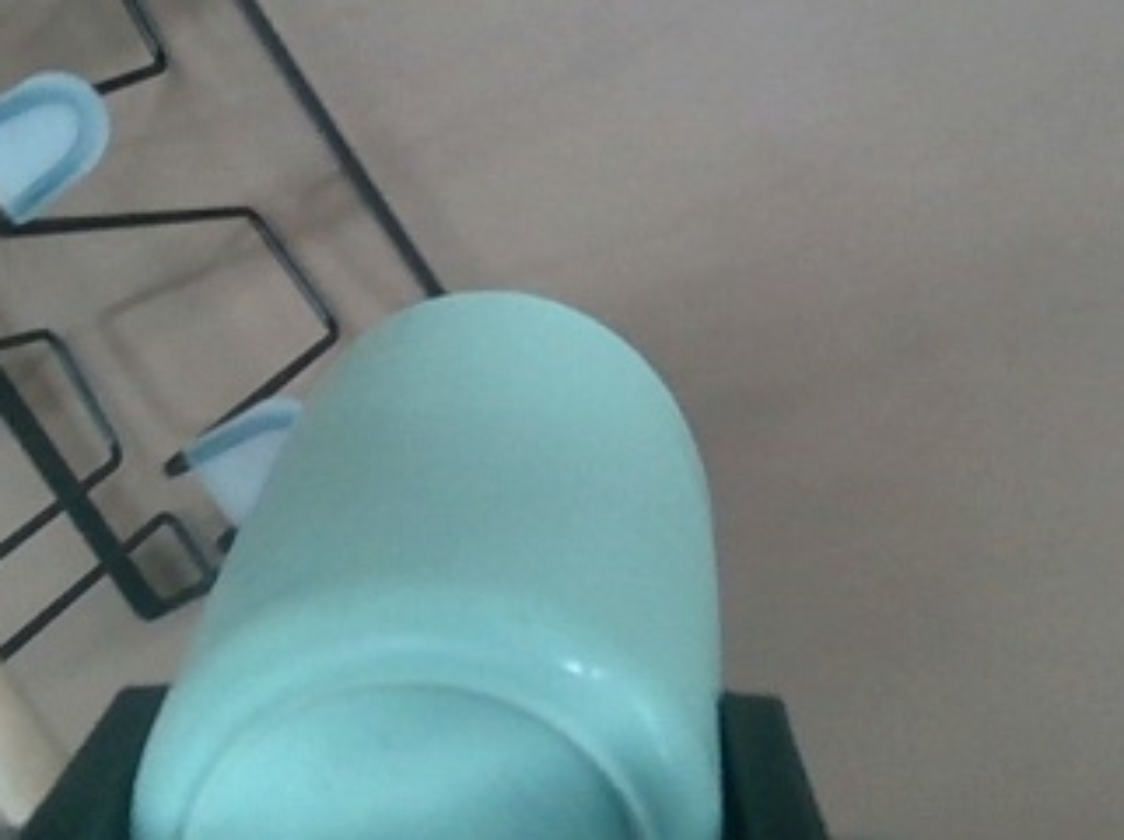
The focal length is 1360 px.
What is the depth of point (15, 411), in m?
0.407
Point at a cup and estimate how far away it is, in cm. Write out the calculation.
Pixel: (439, 764)
Edge pixels: (169, 694), (719, 694)
Size in pixels = 719 − 169 = 550 px
Actual size ≈ 5.2 cm
Depth = focal length × actual size ÷ size in pixels = 1360 × 5.2 ÷ 550 = 12.9 cm
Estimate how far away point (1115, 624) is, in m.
0.388
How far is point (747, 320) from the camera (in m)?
0.382
